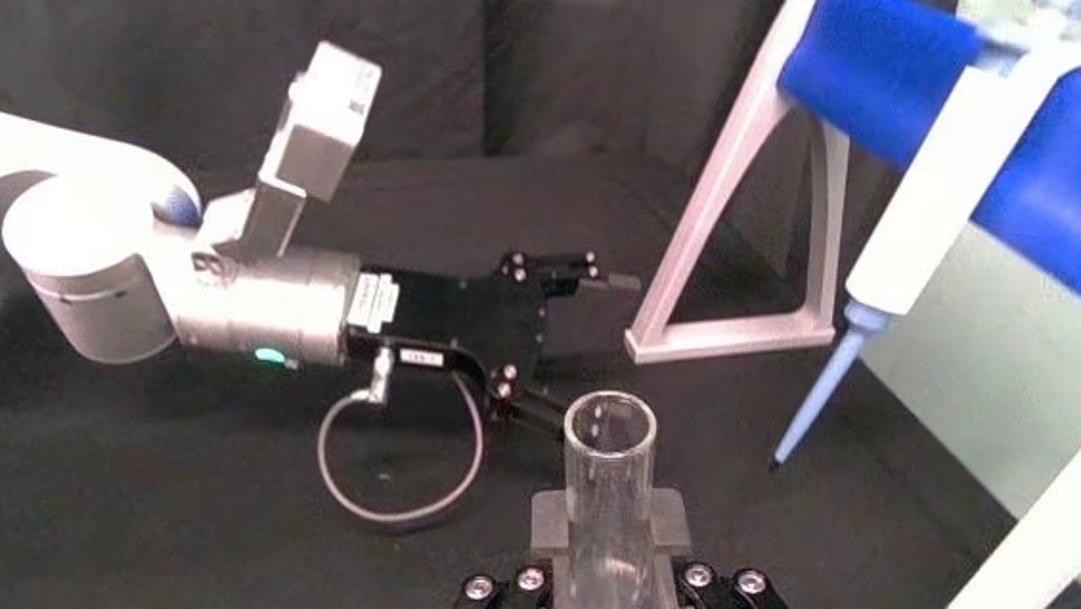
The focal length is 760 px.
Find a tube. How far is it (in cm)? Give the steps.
Pixel: (609, 424)
Edge pixels: (569, 530), (649, 528)
Size in pixels = sqrt((649 - 569)**2 + (530 - 528)**2) = 80 px
Physical size ~ 1.5 cm
Depth = focal length * physical size / size in pixels = 760 * 1.5 / 80 = 14.2 cm
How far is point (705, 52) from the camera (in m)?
0.796
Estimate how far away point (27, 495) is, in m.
0.398
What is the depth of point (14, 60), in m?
0.647
